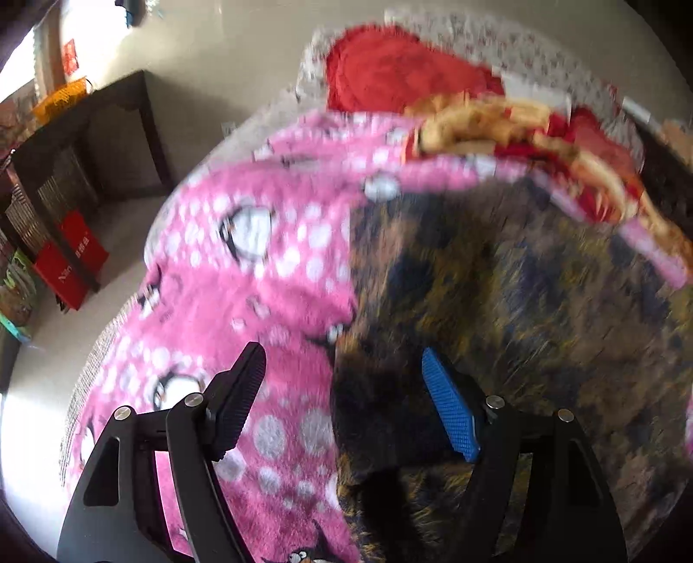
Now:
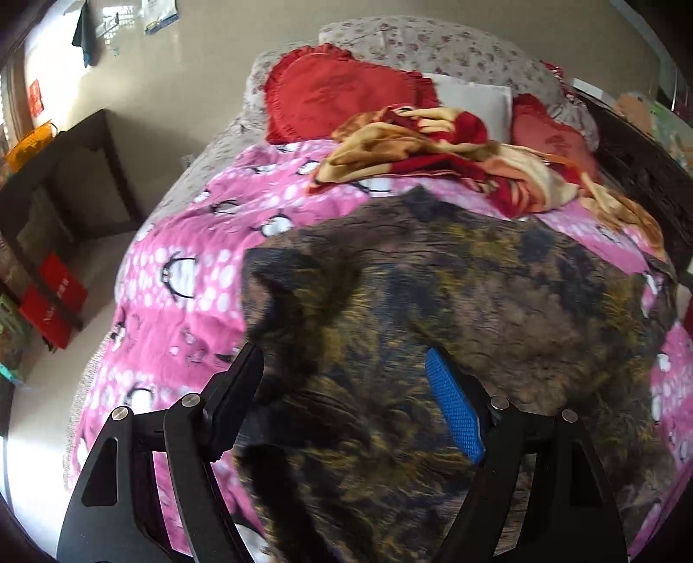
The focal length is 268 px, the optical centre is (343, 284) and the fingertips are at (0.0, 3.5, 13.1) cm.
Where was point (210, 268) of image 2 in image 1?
[293, 224]
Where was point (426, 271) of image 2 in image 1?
[554, 260]
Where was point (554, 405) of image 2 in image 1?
[634, 411]
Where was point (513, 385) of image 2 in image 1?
[608, 389]
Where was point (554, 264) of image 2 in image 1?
[635, 274]
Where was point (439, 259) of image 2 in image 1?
[561, 250]
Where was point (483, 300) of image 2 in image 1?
[592, 299]
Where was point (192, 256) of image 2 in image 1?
[268, 207]
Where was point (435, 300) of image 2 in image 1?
[558, 293]
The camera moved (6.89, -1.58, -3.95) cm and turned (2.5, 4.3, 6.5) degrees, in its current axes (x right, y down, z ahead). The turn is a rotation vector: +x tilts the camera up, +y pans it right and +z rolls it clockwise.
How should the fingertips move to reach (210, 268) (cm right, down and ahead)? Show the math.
Match in image 1: (293, 224)
Lens distortion: too large to triangulate
Estimated depth ≈ 22.9 cm
Right of the camera ≈ -12.5 cm
Down from the camera ≈ -1.5 cm
From the fingertips = (right, down, depth) − fingertips = (-12.5, -1.5, 22.9) − (0.0, 3.5, 13.1) = (-12.5, -5.0, 9.8) cm
Is that point where the fingertips would close? no
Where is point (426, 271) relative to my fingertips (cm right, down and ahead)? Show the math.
Match in image 1: (554, 260)
Lens distortion: too large to triangulate
Estimated depth ≈ 19.5 cm
Right of the camera ≈ 6.3 cm
Down from the camera ≈ -0.9 cm
From the fingertips = (right, down, depth) − fingertips = (6.3, -0.9, 19.5) − (0.0, 3.5, 13.1) = (6.3, -4.4, 6.4) cm
Is that point where the fingertips would close? no
